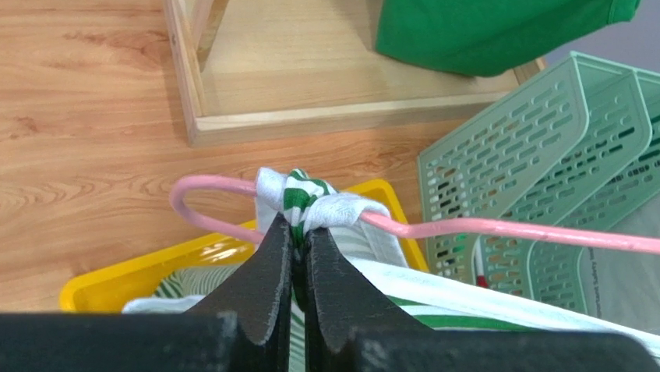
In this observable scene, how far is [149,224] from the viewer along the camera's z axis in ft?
1.791

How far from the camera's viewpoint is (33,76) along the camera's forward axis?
0.543 m

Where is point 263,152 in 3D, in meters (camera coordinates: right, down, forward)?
(-0.084, -0.042, 0.628)

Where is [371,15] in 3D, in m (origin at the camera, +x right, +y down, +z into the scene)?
(0.062, -0.262, 0.768)

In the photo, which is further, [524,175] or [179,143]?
[179,143]

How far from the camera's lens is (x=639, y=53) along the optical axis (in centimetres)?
80.4

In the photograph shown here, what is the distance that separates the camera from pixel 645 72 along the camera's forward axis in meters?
0.517

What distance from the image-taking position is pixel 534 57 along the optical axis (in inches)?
26.58

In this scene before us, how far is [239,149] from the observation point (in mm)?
616

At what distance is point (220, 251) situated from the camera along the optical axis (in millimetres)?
517

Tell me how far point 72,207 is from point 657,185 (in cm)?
63.0

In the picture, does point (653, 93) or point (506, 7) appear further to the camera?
point (506, 7)

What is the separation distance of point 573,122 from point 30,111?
0.556 metres

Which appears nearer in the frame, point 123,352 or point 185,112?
point 123,352

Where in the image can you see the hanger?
(546,234)

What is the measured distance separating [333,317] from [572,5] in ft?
1.974

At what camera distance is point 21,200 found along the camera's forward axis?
1.644 ft

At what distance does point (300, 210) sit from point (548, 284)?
2.060 feet
